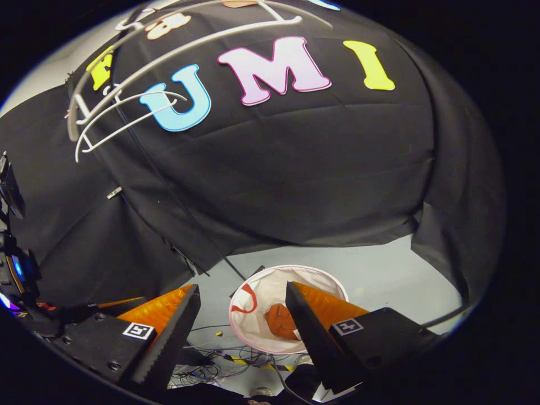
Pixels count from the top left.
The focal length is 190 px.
* **camera range to pixel (x=212, y=307):** 36.1 in
* **deeper of pixel (x=269, y=341) and pixel (x=105, y=188):** Pixel (x=105, y=188)
* **which nearer pixel (x=252, y=219) or pixel (x=186, y=174):** Pixel (x=186, y=174)
* **pixel (x=151, y=179) distance to camera:** 32.4 in
* **camera-to-pixel (x=350, y=217) distance:** 37.2 in
* **straight-line distance pixel (x=252, y=219) to pixel (x=350, y=217):** 22.0 in
